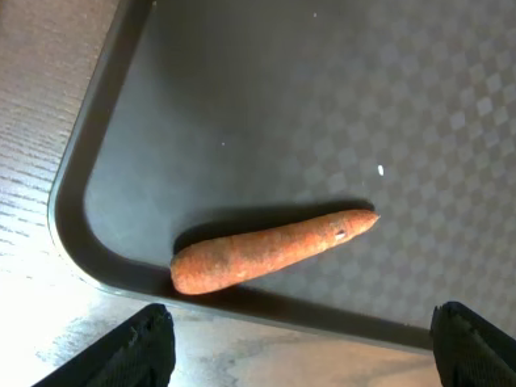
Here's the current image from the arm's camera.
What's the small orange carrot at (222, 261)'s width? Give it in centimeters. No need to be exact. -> 2
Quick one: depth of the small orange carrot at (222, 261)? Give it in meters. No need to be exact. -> 0.23
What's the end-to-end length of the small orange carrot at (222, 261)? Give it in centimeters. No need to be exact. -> 13
